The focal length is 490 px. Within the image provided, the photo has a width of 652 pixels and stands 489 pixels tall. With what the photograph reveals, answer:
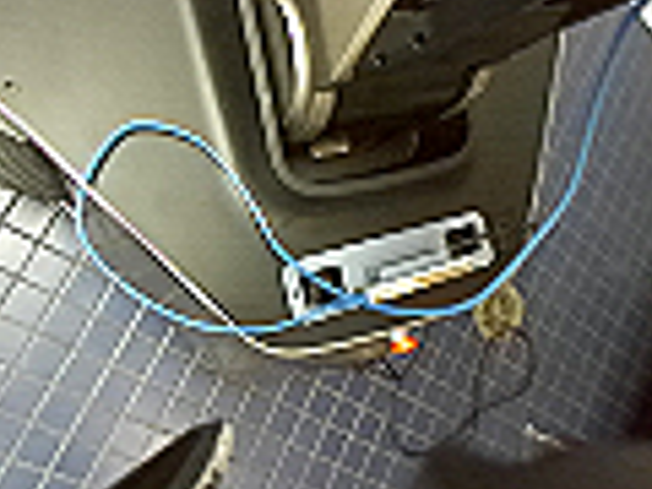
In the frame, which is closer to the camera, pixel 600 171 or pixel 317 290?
pixel 317 290

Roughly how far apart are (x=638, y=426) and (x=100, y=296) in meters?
1.23

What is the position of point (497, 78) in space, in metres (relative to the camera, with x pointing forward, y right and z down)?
(0.515, 0.172, -0.168)

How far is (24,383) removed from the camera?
0.60m

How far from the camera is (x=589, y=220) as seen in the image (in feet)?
3.65

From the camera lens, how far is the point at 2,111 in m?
0.33

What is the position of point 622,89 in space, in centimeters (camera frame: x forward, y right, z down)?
(115.3, 65.5, -34.4)

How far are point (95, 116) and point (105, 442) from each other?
19.49 inches

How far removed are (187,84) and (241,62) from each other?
0.155 feet

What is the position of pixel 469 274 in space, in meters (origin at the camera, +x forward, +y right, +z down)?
(0.483, 0.137, 0.029)

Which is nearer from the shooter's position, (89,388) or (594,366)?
(89,388)

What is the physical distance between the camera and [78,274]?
0.63m

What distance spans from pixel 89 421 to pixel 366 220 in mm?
488

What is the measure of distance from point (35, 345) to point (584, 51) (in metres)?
1.18

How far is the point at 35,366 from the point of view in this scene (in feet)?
1.99

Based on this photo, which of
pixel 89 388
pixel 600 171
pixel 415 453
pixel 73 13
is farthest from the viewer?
pixel 600 171

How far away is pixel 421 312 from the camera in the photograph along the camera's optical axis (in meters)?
0.41

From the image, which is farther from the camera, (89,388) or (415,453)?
(415,453)

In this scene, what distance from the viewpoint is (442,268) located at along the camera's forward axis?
0.43 meters

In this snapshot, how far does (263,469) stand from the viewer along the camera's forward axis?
2.495ft

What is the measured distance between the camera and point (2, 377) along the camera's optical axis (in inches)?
23.19

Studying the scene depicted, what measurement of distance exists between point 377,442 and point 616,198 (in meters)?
0.77

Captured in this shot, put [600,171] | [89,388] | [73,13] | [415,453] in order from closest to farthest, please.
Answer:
[73,13]
[89,388]
[415,453]
[600,171]
